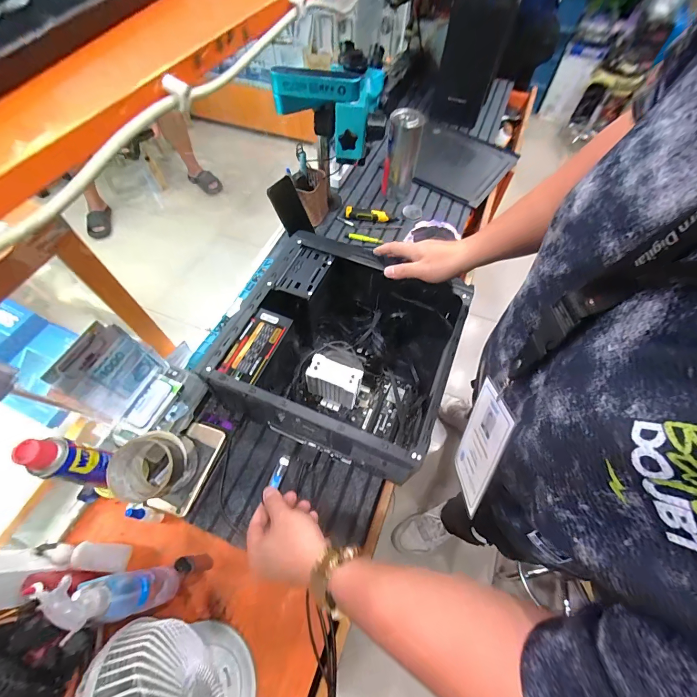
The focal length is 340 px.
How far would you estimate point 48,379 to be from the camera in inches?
17.06

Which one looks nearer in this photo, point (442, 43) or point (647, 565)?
point (647, 565)

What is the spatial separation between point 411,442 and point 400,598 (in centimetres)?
29.6

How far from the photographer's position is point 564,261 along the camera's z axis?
0.296 metres

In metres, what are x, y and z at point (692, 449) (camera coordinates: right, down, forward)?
(0.160, 0.047, 0.156)

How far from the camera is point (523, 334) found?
13.84 inches

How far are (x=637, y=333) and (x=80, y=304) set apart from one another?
1.235 metres

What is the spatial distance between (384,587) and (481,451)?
0.173 meters

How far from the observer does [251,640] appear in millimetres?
480

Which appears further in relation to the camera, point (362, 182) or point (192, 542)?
point (362, 182)

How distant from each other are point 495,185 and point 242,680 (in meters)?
1.239

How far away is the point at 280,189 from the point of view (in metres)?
0.783

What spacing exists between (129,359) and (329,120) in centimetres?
62.9

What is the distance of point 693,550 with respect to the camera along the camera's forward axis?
0.164 metres

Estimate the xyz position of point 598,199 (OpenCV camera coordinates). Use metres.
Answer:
(0.196, -0.117, 0.263)

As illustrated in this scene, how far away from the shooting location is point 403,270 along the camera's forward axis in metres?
0.541

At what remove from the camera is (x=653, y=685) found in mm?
178

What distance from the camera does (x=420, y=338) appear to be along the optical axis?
0.736 m

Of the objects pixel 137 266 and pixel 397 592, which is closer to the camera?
pixel 397 592

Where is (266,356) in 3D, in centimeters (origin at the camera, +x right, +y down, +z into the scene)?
(-12.6, 1.3, 51.3)

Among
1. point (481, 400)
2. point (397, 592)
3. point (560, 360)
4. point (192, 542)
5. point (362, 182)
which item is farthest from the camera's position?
point (362, 182)

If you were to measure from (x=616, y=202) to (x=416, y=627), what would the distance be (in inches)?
15.07

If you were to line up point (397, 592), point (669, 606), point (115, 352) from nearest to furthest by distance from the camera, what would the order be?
point (669, 606) → point (397, 592) → point (115, 352)
